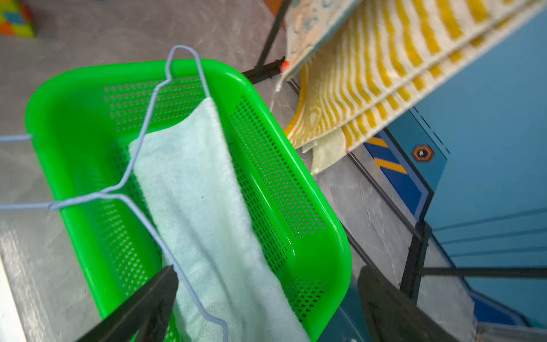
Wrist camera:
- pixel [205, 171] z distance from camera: 263 mm
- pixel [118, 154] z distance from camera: 279 mm
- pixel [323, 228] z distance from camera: 293 mm
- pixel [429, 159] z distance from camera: 485 mm
